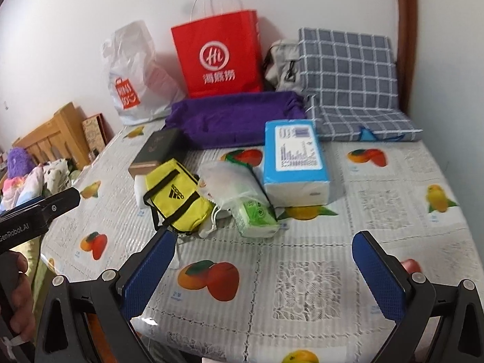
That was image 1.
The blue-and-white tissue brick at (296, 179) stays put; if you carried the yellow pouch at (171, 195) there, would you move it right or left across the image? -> right
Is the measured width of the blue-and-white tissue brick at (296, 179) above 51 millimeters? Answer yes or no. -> yes
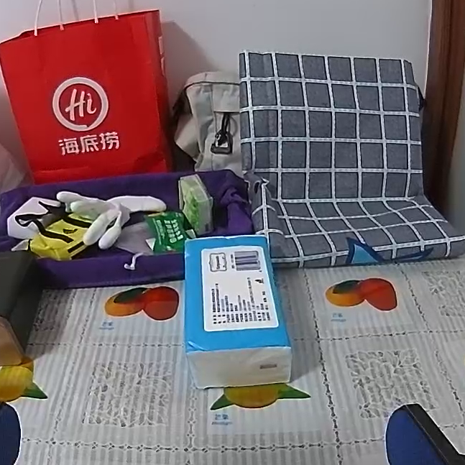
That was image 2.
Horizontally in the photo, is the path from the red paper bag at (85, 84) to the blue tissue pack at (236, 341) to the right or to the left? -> right
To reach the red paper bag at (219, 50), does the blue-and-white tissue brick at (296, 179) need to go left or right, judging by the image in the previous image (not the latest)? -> left
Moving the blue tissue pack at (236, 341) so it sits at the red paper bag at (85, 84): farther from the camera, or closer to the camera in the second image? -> farther
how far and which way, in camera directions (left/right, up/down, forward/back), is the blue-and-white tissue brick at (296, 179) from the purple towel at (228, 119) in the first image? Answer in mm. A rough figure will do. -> right by 134, down by 142, back by 248
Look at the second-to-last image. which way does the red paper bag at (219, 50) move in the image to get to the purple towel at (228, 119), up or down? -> down
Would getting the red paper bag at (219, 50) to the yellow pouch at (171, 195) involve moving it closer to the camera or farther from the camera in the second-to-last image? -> closer
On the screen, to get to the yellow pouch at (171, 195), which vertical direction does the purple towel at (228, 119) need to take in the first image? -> down
